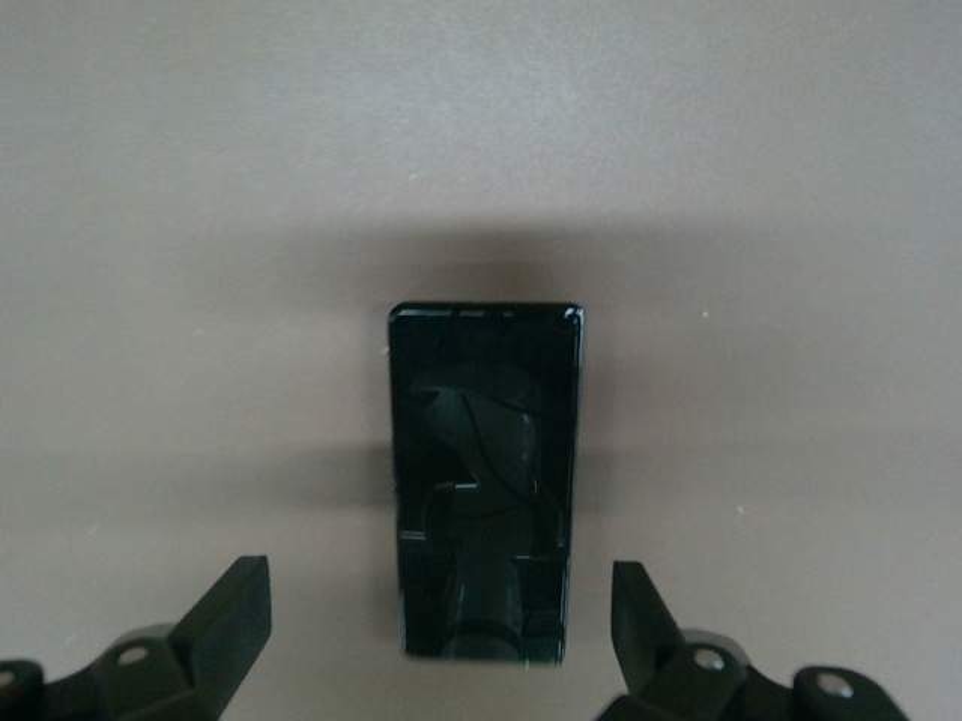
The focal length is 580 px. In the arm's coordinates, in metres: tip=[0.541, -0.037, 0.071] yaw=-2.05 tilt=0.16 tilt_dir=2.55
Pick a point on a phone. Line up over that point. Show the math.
Phone: at (484, 467)
Spot straight below the gripper: (457, 475)
Gap right in the picture: about 0.011 m
Gap up in the picture: about 0.003 m
Picture right, in the arm's axes = (cos(yaw), sin(yaw)) = (cos(-2.05), sin(-2.05)) = (-0.461, -0.887)
Picture up, in the arm's axes = (-sin(yaw), cos(yaw)) = (0.887, -0.461)
Move = gap right * picture right + gap up * picture up = 0.011 * (-0.461, -0.887) + 0.003 * (0.887, -0.461) = (-0.002, -0.011) m
Target = tip + move = (0.541, -0.037) + (-0.002, -0.011) = (0.539, -0.048) m
Distance to move = sqrt((-0.002)^2 + (-0.011)^2) = 0.011 m
Lined up before the move (within 0.02 m)? 0.011 < 0.02, so yes
